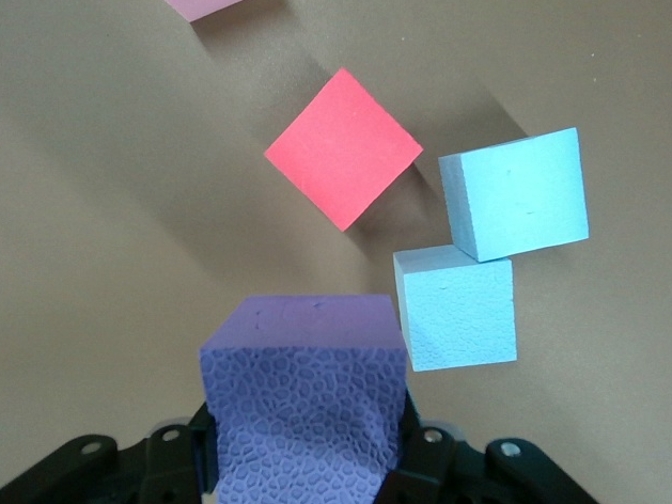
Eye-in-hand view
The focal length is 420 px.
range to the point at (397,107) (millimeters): 271
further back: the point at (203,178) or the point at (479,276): point at (203,178)
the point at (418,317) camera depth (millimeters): 233
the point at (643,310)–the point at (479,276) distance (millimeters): 153
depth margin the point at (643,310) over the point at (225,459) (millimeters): 161
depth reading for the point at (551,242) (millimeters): 222
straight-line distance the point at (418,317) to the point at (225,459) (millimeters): 137
